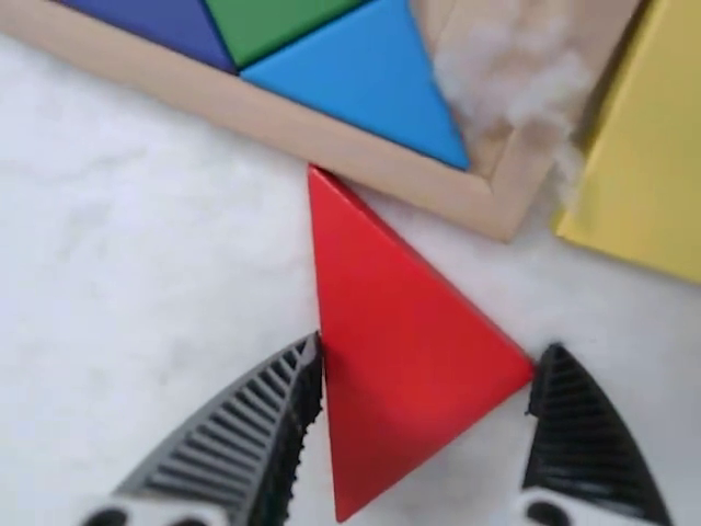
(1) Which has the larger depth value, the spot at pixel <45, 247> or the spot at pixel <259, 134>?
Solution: spot at pixel <45, 247>
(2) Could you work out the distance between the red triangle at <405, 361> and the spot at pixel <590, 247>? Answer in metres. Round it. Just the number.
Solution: 0.05
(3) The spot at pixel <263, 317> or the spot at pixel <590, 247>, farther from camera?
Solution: spot at pixel <263, 317>
